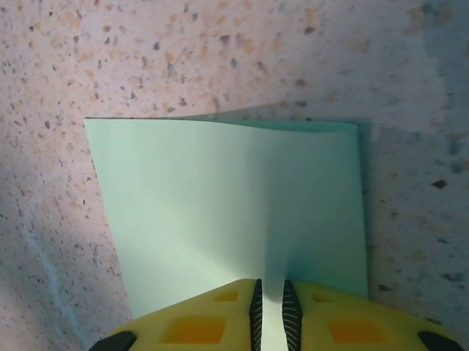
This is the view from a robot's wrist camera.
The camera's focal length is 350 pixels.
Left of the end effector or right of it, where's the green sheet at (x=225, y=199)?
left
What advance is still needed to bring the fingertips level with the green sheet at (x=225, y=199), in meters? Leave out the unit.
0.012
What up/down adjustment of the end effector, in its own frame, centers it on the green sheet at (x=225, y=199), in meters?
up 0.023
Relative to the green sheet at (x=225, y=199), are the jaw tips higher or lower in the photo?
lower
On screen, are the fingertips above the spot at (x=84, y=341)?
yes
